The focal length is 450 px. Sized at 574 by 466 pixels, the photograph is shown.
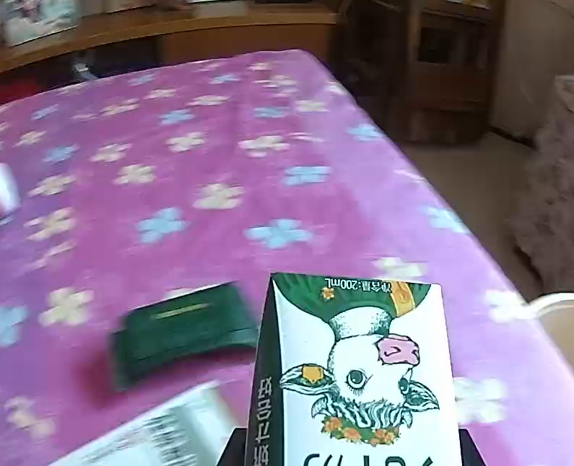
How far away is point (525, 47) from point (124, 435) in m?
1.68

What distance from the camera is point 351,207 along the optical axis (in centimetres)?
37.0

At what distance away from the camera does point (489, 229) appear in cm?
109.7

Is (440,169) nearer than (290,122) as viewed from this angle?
No

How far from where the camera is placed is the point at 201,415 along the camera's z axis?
0.19 meters

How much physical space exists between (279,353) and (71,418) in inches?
7.09

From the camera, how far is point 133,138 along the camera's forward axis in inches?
18.47

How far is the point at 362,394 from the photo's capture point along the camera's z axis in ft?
0.30

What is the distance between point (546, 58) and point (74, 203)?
1.59m

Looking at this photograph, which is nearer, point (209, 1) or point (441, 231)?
point (441, 231)

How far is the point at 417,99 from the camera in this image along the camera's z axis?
4.381ft

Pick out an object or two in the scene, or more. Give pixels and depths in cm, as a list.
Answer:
- dark green packet [182, 330]: 23.8 cm
- wooden shelf [442, 12]: 123.9 cm
- flowered tablecloth [175, 192]: 38.2 cm

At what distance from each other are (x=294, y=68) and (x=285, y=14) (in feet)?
2.60

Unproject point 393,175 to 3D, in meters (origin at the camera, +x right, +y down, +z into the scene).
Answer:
(0.100, -0.057, 0.417)

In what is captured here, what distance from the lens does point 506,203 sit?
120.7cm

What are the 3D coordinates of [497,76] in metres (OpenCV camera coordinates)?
(0.732, -0.608, 1.425)

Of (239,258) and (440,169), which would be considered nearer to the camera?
(239,258)

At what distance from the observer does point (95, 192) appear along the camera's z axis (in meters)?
0.39
